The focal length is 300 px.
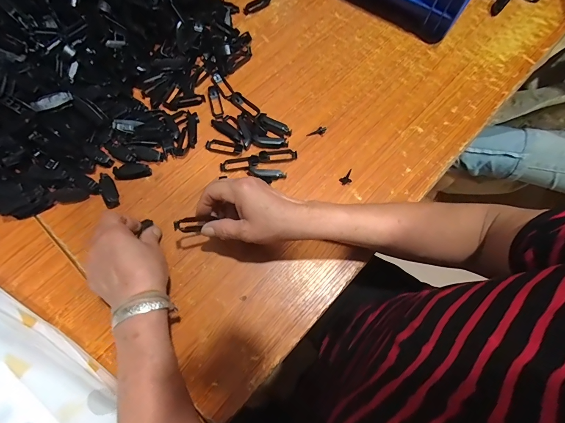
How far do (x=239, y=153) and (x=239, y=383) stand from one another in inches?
12.01

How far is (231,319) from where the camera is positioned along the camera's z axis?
379mm

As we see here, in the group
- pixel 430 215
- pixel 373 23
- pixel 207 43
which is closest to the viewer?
pixel 430 215

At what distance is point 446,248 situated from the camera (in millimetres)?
335

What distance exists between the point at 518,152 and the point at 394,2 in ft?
1.288

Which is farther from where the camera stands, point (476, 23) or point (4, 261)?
point (476, 23)

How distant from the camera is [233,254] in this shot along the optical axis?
0.408m

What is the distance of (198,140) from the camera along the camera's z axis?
1.510ft

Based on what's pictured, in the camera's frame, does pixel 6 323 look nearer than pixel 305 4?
Yes

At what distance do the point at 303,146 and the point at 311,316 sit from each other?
0.244m

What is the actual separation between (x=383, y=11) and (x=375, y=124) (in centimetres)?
23.7

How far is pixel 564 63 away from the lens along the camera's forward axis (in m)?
0.709

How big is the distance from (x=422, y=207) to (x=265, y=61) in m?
0.357

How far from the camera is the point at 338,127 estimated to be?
0.479 meters

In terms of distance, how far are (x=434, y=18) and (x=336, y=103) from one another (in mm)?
212

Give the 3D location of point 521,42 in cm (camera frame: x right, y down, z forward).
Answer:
(42.3, -29.9, 53.8)

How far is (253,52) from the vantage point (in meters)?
0.520

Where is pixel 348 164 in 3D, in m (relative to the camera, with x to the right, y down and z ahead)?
(0.099, -0.070, 0.454)

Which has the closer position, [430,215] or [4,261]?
[430,215]

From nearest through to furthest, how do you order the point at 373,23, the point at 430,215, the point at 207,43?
1. the point at 430,215
2. the point at 207,43
3. the point at 373,23

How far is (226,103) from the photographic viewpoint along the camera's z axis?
48.7 centimetres

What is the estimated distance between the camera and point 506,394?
19.1 centimetres

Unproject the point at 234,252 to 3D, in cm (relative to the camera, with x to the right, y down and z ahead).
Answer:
(-6.5, 5.6, 40.9)
